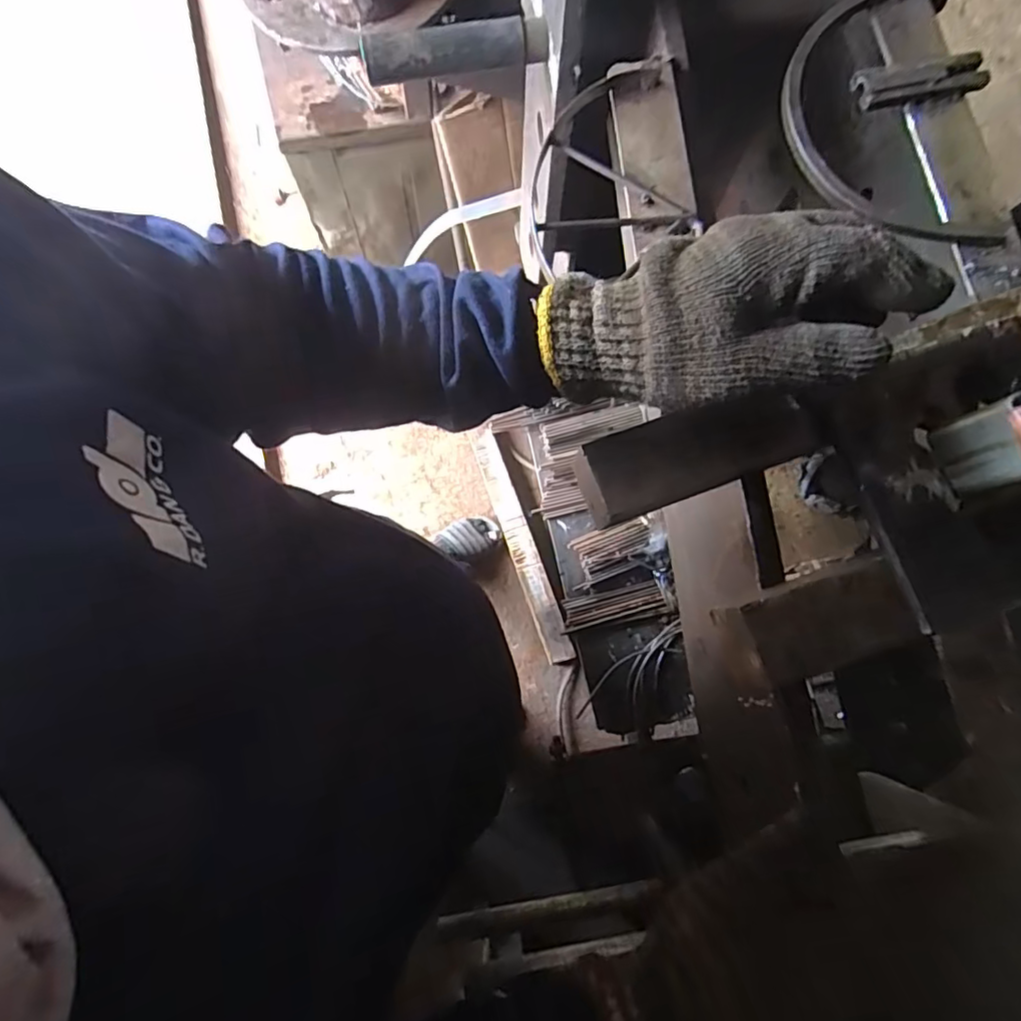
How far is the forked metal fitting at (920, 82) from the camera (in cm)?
42.4
